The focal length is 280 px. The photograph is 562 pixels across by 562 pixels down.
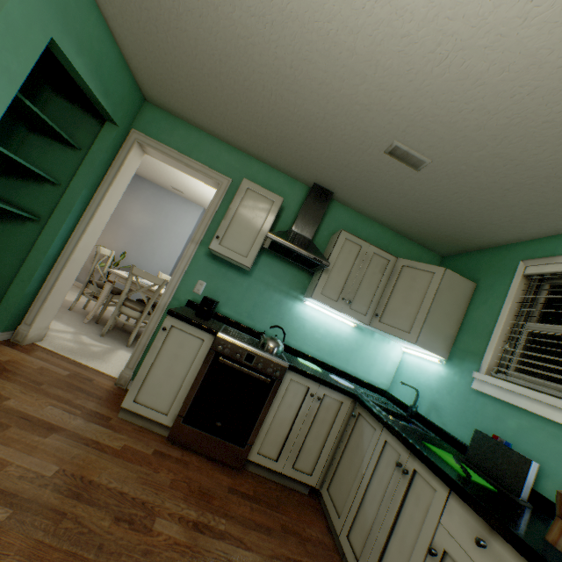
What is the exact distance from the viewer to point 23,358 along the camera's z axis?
7.43 ft

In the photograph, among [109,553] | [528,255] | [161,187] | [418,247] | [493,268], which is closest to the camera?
[109,553]

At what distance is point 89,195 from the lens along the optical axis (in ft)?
8.45

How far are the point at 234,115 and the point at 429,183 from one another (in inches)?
63.7

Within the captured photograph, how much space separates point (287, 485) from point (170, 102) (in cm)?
342

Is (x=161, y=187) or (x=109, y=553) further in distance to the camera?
(x=161, y=187)

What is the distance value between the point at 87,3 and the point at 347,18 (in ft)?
5.55

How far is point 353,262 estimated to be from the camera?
2.58m

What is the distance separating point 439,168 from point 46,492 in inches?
110

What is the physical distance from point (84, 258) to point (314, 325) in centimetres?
235

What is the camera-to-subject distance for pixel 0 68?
148 cm

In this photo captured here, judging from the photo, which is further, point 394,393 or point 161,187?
point 161,187

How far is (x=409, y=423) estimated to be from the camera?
2086 mm

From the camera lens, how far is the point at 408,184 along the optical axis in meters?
2.13

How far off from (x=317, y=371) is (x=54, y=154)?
10.2 feet

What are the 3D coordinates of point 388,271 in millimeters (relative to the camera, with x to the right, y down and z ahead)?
(1000, -86, 2611)

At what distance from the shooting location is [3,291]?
247cm

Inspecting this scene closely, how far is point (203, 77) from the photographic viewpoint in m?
2.03

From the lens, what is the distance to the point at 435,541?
1192 millimetres

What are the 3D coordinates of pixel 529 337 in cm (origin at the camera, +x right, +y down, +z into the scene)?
(159, 36, 180)

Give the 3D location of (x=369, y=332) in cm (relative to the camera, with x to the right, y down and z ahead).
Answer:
(91, 53, 289)

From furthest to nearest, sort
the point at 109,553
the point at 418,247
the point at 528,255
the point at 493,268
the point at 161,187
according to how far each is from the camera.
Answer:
the point at 161,187 → the point at 418,247 → the point at 493,268 → the point at 528,255 → the point at 109,553

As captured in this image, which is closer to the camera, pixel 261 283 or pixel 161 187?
pixel 261 283
